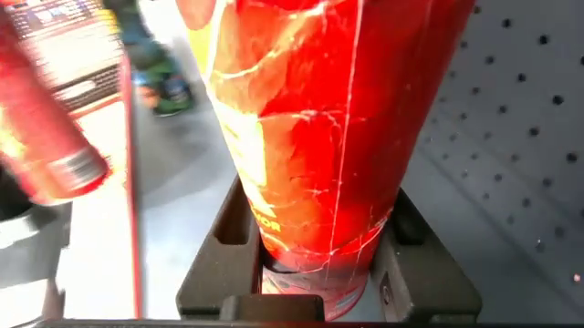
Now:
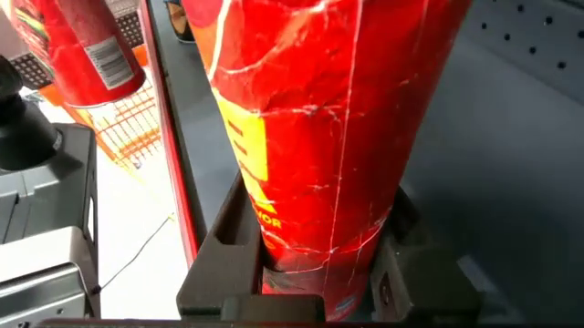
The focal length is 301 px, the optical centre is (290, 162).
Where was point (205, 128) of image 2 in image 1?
[165, 211]
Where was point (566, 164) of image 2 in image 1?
[465, 268]
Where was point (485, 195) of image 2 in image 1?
hidden
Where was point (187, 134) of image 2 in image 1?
[148, 216]
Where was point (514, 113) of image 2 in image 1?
[432, 213]
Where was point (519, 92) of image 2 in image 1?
[439, 192]
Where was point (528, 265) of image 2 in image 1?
out of view
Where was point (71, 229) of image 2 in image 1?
[46, 281]
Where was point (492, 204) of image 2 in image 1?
hidden
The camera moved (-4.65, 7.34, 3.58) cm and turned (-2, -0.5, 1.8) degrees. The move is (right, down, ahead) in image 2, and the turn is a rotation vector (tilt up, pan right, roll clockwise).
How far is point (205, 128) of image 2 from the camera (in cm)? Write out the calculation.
Same point in image 1: (165, 211)
Lens distortion: small
With the camera's turn undone = (165, 211) rotated by (2, 0.5, -1.8) degrees = (170, 204)
Shift in y = 204 − 128 = 76 px
Pixels from centre = 204 − 162 = 42 px
Depth = (focal length × move down − pixels from centre × move ahead) ÷ shift = (301 × 7.34 − 42 × 3.58) ÷ 76 = (2209.34 − 150.36) ÷ 76 = 2058.98 ÷ 76 = 27.1 cm
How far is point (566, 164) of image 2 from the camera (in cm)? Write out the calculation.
Same point in image 1: (465, 268)
Lens distortion: small
With the camera's turn undone = (465, 268) rotated by (2, 0.5, -1.8) degrees = (470, 251)
Shift in x = 470 − 566 = -96 px
Pixels from centre = 470 − 290 = 180 px
Depth = (focal length × move right − pixels from centre × move ahead) ÷ shift = (301 × (-4.65) − 180 × 3.58) ÷ (-96) = (-1399.65 − 644.4) ÷ (-96) = -2044.05 ÷ (-96) = 21.3 cm
